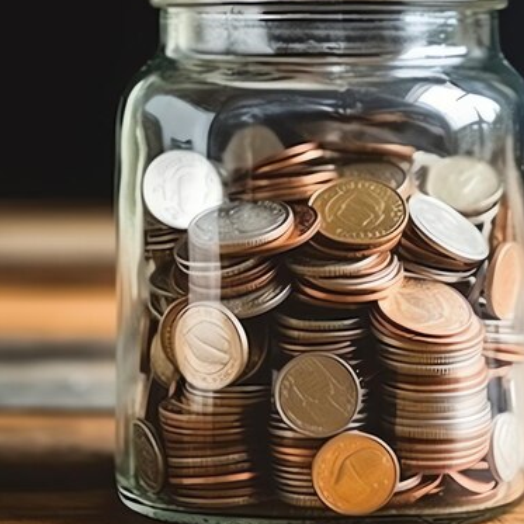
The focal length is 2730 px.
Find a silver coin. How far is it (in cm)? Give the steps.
Position in the image: (240, 224)
Edges: (188, 233), (292, 214)
Size in pixels = sqrt((292 - 188)**2 + (233 - 214)**2) = 106 px
True size ~ 2.4 cm
Distance from the camera = focal length * true size / size in pixels = 2730 * 2.4 / 106 = 61.8 cm
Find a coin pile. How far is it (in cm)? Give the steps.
Position in the image: (329, 328)
Edges: (146, 333), (520, 328)
Size in pixels = sqrt((520 - 146)**2 + (333 - 328)**2) = 374 px
True size ~ 8.4 cm
Distance from the camera = focal length * true size / size in pixels = 2730 * 8.4 / 374 = 61.3 cm
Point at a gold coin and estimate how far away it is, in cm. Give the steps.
Position in the image: (360, 212)
Edges: (309, 202), (406, 218)
Size in pixels = sqrt((406 - 309)**2 + (218 - 202)**2) = 98 px
True size ~ 2.2 cm
Distance from the camera = focal length * true size / size in pixels = 2730 * 2.2 / 98 = 61.3 cm
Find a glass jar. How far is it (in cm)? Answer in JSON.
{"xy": [325, 226], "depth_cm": 60.6}
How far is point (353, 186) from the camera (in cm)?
61.1
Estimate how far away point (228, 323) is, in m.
0.614
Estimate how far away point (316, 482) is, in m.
0.608
